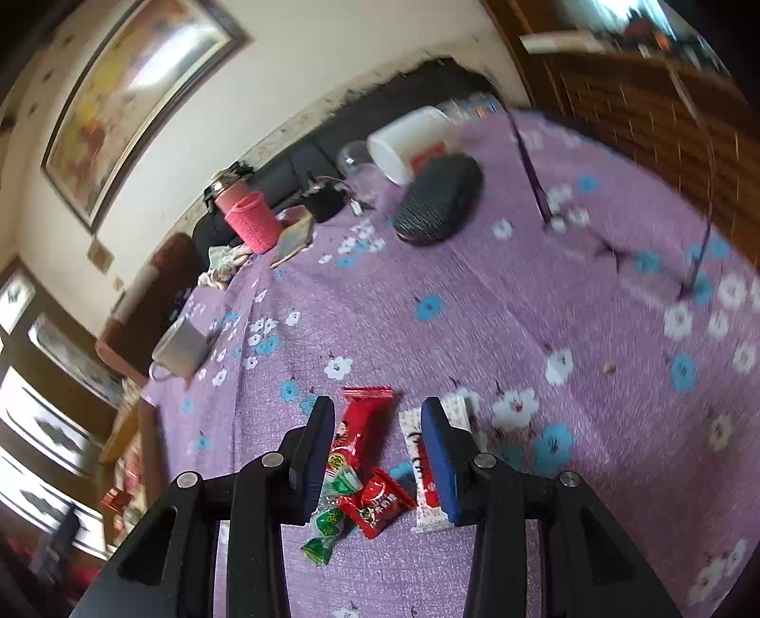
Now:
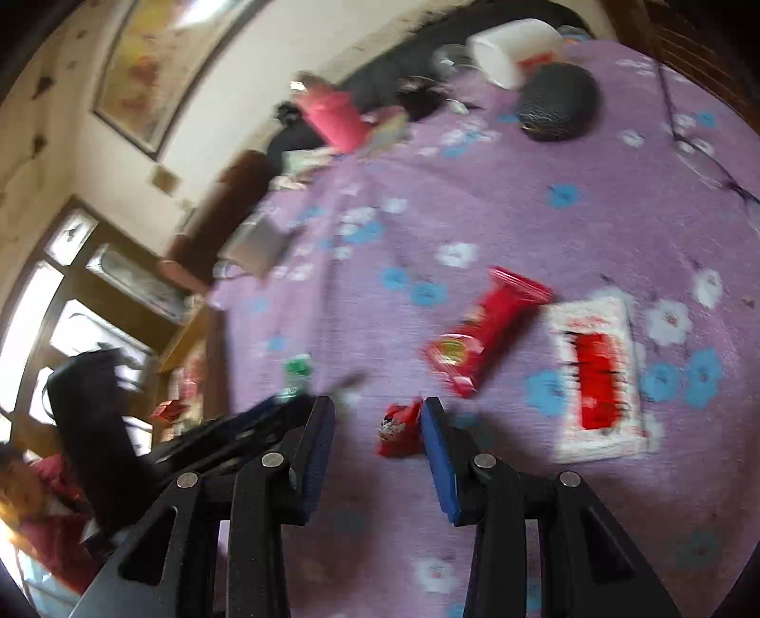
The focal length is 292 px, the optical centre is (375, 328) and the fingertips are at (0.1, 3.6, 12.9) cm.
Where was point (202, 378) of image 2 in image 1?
[140, 470]
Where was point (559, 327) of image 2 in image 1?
[409, 429]
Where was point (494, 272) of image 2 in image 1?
[348, 392]
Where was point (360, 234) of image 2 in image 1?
[263, 344]
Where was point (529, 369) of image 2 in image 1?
[392, 463]
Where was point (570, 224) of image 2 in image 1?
[431, 334]
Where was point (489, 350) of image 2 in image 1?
[357, 453]
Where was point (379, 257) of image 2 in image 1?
[278, 369]
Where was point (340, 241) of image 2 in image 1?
[248, 350]
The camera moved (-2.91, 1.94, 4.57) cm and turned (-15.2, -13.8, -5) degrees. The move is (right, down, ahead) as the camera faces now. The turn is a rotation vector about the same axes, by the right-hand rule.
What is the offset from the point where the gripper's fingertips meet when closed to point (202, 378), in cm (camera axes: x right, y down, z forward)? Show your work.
Match in image 1: (140, 470)
Lens distortion: too large to triangulate
Depth ≈ 29.8 cm
Right of the camera ≈ -20.5 cm
Down from the camera ≈ 5.9 cm
From the fingertips = (right, down, depth) - fingertips = (-20.5, 5.9, 29.8) - (0.1, 3.6, 12.9) = (-20.6, 2.3, 16.9) cm
Between the fingers? no
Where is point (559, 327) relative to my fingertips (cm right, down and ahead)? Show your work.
Match in image 1: (409, 429)
Lens distortion: too large to triangulate
Depth ≈ 11.4 cm
Right of the camera ≈ 8.4 cm
Down from the camera ≈ 0.0 cm
From the fingertips = (right, down, depth) - fingertips = (8.4, 0.0, 11.4) - (0.1, 3.6, 12.9) = (8.3, -3.6, -1.5) cm
Between the fingers? no
